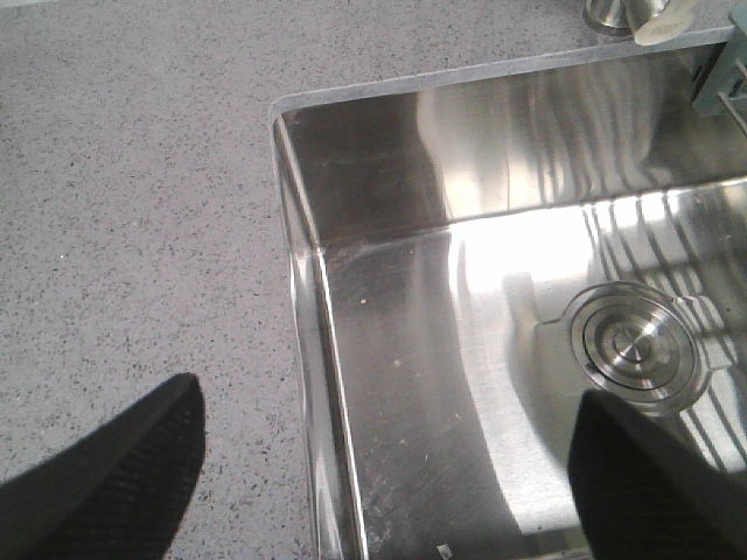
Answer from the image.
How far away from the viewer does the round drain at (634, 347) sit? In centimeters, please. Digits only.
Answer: 52.4
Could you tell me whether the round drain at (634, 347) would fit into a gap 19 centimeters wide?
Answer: yes
